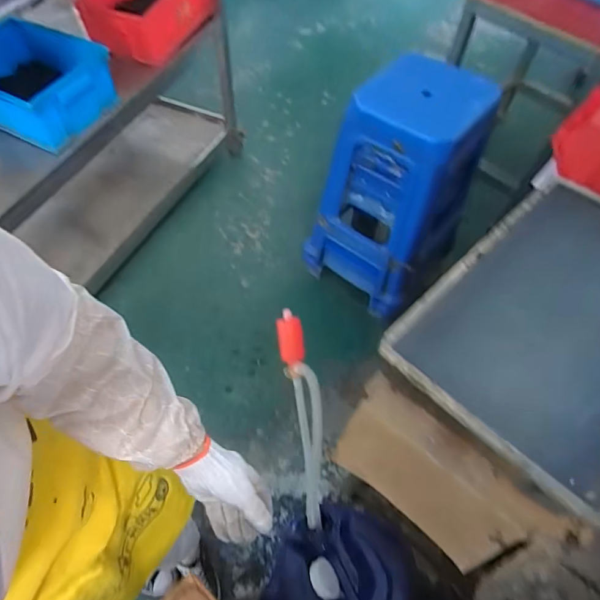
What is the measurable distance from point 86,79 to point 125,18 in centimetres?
31.9

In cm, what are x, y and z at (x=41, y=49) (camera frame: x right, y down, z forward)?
(-81.6, -77.5, 131.6)

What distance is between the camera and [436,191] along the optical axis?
1.221 m

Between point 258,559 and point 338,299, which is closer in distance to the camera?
point 258,559

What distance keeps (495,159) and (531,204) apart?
134.2 centimetres

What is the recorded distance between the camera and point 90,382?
0.357 m

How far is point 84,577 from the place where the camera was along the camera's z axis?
0.434m

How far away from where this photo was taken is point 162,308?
155.5cm

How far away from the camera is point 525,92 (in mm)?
1999

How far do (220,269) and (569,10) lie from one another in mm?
1357

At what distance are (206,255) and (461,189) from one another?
0.973 m

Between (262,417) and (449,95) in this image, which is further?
(262,417)

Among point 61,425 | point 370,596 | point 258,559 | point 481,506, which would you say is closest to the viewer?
point 61,425

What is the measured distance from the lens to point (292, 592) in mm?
782

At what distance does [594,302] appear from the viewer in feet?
1.943

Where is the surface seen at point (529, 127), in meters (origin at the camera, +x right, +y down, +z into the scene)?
(0.895, -0.668, 1.841)

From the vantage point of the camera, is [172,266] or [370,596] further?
[172,266]

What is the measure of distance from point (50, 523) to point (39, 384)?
19.5 cm

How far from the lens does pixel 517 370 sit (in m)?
0.600

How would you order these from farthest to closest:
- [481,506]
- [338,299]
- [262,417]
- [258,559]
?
1. [338,299]
2. [262,417]
3. [258,559]
4. [481,506]

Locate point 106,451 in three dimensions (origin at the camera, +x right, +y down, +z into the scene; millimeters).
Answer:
(-193, 151, 379)

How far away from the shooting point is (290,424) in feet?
4.321

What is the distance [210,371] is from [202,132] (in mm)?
1105
